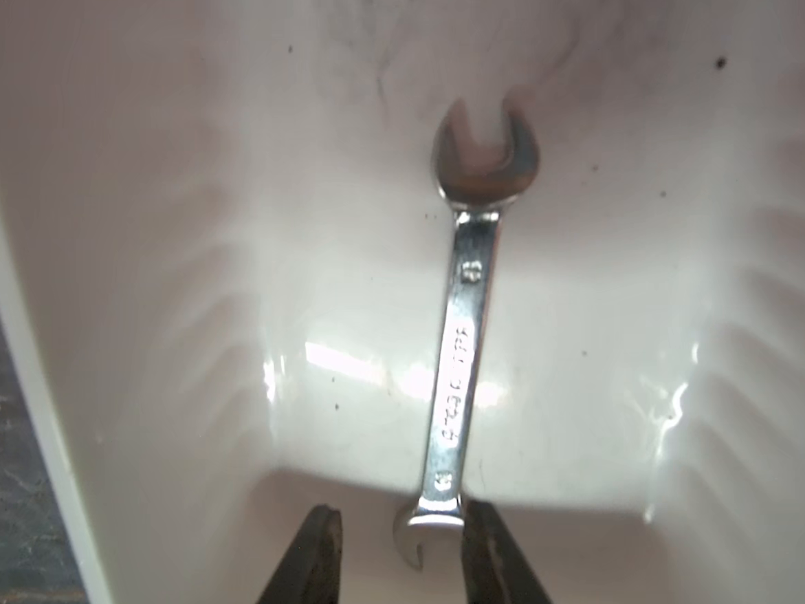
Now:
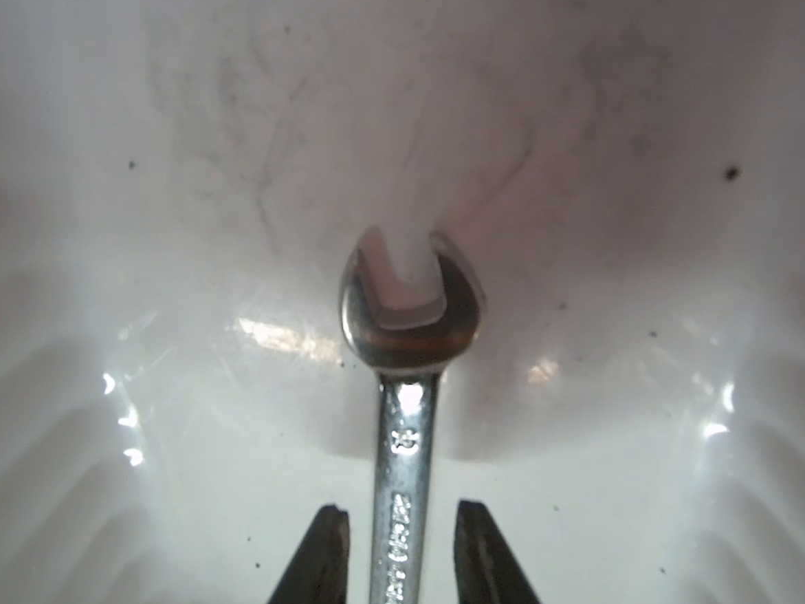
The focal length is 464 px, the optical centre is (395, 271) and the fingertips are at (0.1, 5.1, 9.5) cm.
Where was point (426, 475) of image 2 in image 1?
[486, 304]
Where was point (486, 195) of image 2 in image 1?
[543, 76]
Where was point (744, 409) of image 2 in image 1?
[733, 255]
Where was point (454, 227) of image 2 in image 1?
[519, 101]
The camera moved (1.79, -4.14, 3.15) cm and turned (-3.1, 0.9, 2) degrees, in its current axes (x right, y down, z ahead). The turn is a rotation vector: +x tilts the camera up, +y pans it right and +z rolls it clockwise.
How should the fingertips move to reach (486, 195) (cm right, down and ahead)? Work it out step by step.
Match in image 1: (543, 76)
Lens distortion: small, but non-square pixels can throw off triangulation
Estimated depth: about 8.6 cm
Right of the camera = (x - centre x) * depth / focal length = (486 - 395) * 8.6 / 464 = 1.7 cm
Down from the camera = (y - centre y) * depth / focal length = (195 - 271) * 8.6 / 464 = -1.4 cm
Offset = (right, down, depth) - fingertips = (1.7, -1.4, 8.6) - (0.1, 5.1, 9.5) = (1.6, -6.5, -0.9) cm
Would closing now pinch that exact spot? no
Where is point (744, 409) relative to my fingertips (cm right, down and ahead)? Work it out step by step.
Match in image 1: (733, 255)
Lens distortion: small
Corrected for the turn = (733, 255) rotated by (3.1, -0.9, -2) degrees = (722, 219)
Parallax in y = 219 - 409 = -190 px
Pixels from centre = 219 - 271 = -52 px
Depth = (focal length * move down - pixels from centre * move ahead) / parallax = (464 * (-4.14) - (-52) * 3.15) / (-190) = (-1920.96 - (-163.8)) / (-190) = -1757.16 / (-190) = 9.2 cm
Right of the camera: about 7.0 cm
Down from the camera: about 2.6 cm
Offset = (right, down, depth) - fingertips = (7.0, 2.6, 9.2) - (0.1, 5.1, 9.5) = (6.9, -2.5, -0.3) cm
Would closing now pinch that exact spot? no
